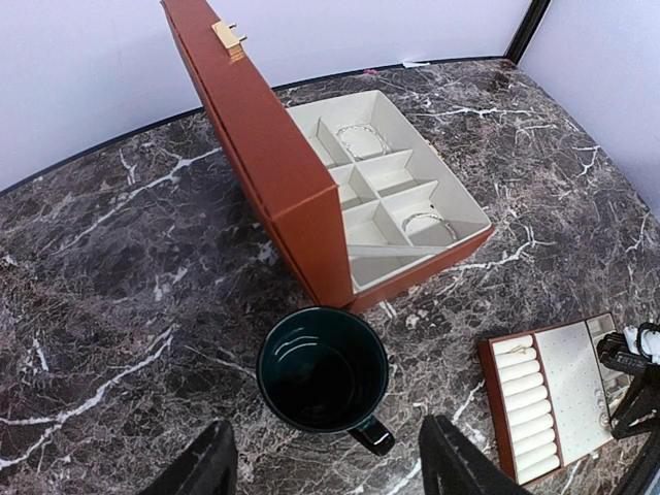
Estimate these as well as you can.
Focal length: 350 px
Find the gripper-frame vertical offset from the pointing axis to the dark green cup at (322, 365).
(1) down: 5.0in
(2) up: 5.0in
(1)
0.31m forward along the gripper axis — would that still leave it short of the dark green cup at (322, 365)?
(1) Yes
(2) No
(2)
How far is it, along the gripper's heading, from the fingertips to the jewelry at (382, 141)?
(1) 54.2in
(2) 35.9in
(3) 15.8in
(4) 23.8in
(3)
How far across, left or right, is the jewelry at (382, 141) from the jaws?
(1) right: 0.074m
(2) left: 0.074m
(1)
